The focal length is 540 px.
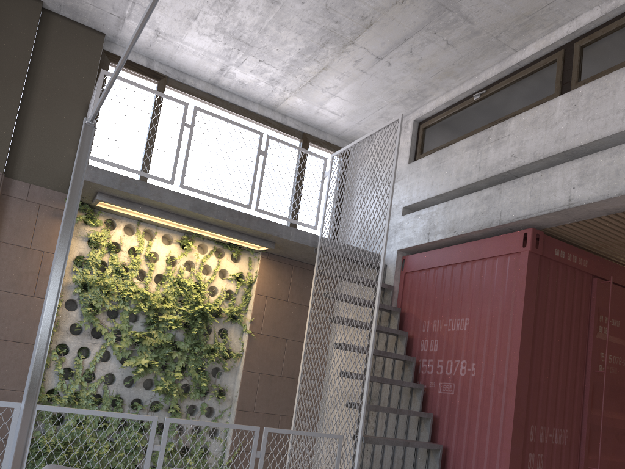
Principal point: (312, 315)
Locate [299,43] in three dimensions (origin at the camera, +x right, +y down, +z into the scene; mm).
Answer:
(-138, -3003, 5908)

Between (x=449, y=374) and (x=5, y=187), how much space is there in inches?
200

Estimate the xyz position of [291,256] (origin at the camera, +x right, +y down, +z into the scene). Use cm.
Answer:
(-28, -78, 714)

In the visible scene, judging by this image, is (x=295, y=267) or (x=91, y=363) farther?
(x=295, y=267)

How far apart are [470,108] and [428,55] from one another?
0.79m

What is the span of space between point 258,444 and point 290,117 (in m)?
4.53

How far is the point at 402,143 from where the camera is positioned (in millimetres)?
7038

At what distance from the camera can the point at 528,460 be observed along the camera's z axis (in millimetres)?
4951

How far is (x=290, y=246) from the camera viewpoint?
6.61 m

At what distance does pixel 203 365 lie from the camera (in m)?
6.72

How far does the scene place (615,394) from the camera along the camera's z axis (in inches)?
223

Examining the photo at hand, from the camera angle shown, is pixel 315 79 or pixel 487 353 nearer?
pixel 487 353

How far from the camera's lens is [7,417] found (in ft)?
18.2

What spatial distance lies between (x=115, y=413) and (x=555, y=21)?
528 centimetres

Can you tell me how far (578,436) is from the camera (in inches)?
210

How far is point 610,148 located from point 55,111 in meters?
5.60

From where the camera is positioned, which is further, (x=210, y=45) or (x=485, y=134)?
(x=210, y=45)

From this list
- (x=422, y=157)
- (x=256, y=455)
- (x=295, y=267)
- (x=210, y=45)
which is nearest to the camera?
(x=256, y=455)

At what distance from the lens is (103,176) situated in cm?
533

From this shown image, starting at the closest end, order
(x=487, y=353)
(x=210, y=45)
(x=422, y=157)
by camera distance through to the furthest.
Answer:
(x=487, y=353) → (x=210, y=45) → (x=422, y=157)

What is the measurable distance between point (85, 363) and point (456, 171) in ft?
15.5

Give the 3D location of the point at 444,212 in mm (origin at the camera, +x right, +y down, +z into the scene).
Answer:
(1489, -1165, 6060)

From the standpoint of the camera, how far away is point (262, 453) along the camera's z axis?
15.5ft
